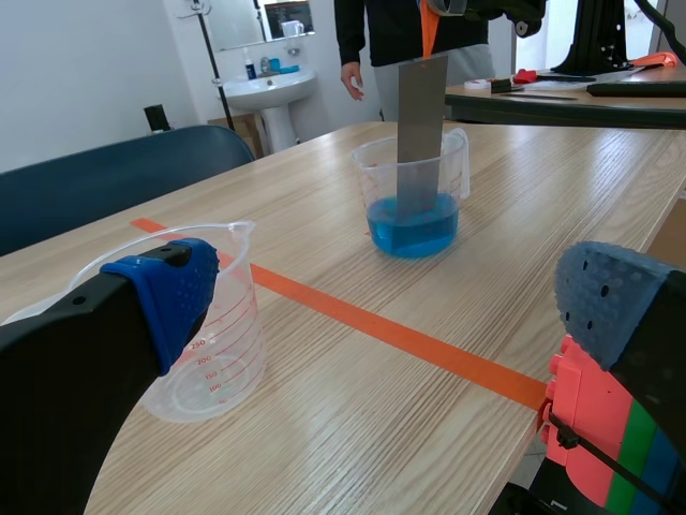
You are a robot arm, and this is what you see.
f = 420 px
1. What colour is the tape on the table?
The tape is orange.
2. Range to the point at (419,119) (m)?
Roughly 0.340 meters.
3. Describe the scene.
Two clear plastic measuring jugs stand on a light wooden table with a strip of tape across it, and a flat metal blade dips into the liquid in one of them. Gripper fingers reach in from both sides, with one at the rim of the nearer jug. Behind the table are a person, a white sink and a dark chair.
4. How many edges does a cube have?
Twelve edges
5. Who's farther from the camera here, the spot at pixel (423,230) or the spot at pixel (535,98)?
I'd go with the spot at pixel (535,98).
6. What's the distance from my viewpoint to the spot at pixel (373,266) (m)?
About 0.356 meters from the camera.
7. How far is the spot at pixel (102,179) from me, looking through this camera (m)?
The spot at pixel (102,179) sits about 0.627 meters away.
